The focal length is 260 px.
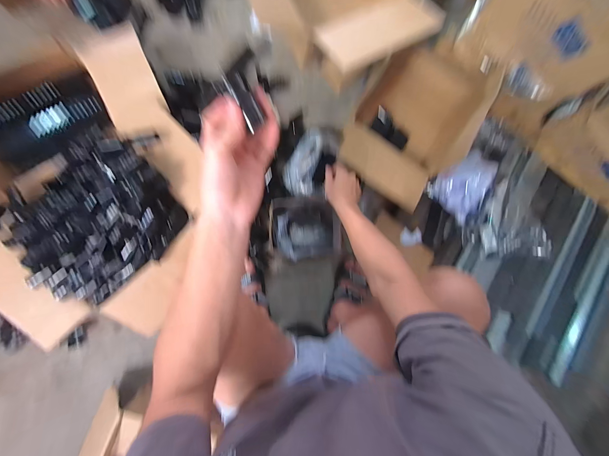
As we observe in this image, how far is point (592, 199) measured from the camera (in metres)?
0.855

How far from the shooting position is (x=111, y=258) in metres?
0.593

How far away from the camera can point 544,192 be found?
87.2 centimetres

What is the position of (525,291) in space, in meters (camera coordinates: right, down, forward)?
(0.734, 0.210, 0.853)

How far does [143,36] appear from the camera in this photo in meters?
0.789

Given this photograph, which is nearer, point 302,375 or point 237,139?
point 237,139

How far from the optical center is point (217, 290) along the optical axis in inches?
11.82

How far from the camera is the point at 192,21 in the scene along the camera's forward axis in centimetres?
77.8

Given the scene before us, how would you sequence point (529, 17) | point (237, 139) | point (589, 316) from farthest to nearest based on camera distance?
point (589, 316), point (529, 17), point (237, 139)

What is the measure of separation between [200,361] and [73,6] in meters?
1.003

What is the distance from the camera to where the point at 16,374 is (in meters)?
0.696

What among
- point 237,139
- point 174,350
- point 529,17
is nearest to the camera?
point 237,139

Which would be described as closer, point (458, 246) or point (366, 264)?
point (366, 264)

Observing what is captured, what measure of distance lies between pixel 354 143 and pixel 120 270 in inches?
26.67

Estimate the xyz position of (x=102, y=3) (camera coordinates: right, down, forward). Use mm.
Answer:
(-595, -662, 756)

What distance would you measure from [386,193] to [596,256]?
2.713 feet

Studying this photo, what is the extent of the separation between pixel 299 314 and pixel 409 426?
57.8 cm

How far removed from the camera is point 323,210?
0.801m

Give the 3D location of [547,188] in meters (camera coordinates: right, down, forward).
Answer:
(0.825, -0.133, 0.873)

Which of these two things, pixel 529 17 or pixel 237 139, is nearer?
pixel 237 139

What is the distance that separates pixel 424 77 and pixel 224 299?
2.940 feet

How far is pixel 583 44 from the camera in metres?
0.525

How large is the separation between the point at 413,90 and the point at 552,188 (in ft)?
1.905
